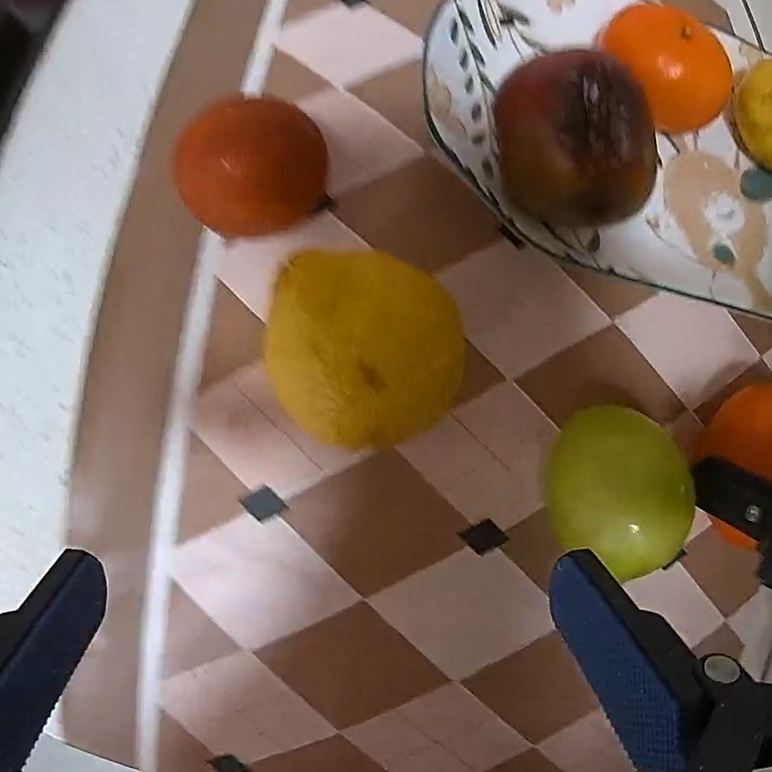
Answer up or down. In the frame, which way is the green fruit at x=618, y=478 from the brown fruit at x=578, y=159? down
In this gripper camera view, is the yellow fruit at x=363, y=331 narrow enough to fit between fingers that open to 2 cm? nope
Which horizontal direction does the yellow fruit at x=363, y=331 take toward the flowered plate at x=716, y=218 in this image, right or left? right
